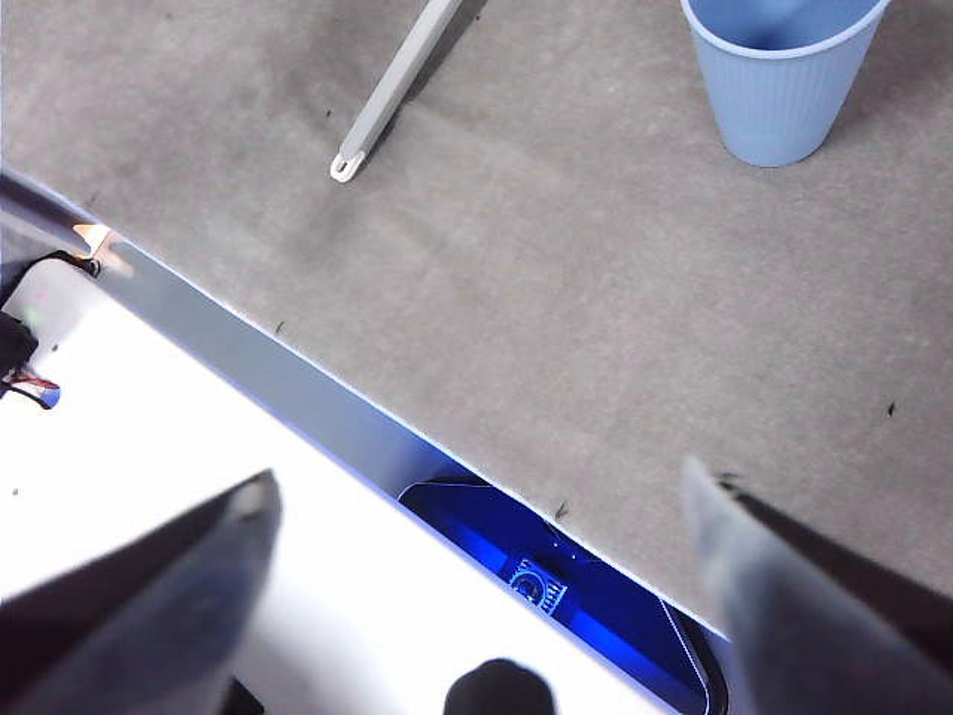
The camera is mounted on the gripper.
How far to go forward till I'm level with the blue ribbed cup, in mm? 172
need the TCP aimed at the blue ribbed cup, camera frame up or down? up
The blue ribbed cup left of the gripper? Write 1 for yes and 0 for no. 0
